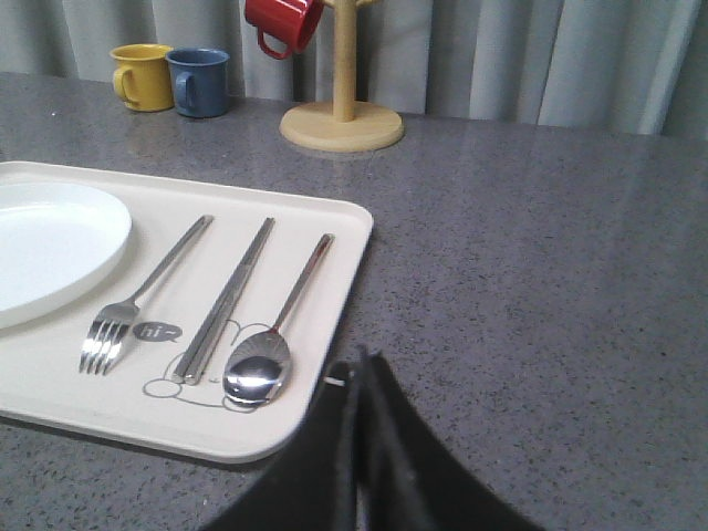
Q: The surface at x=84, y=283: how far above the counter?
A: 1.5 cm
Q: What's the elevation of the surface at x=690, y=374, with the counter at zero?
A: 0.0 cm
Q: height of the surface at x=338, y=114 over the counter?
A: 1.9 cm
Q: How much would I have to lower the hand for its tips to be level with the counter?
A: 14.9 cm
